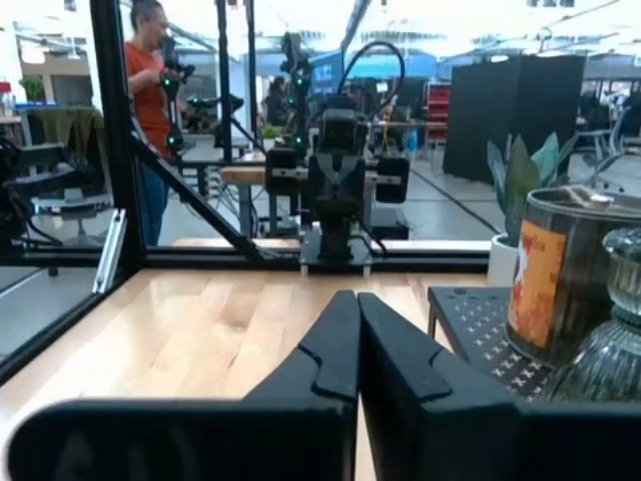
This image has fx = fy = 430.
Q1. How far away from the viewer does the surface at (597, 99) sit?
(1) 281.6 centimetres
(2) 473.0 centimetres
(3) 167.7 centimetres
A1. 2

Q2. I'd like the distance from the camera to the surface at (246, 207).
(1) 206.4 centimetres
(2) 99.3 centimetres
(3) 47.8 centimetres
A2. 1

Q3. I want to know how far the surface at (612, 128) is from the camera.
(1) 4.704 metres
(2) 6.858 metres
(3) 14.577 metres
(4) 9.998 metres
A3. 1

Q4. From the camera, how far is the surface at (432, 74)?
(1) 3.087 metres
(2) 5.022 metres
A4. 2

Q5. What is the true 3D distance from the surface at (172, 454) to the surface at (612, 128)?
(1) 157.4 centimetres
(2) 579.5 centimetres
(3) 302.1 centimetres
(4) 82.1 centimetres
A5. 2

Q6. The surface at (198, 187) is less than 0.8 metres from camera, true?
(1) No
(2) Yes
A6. 1

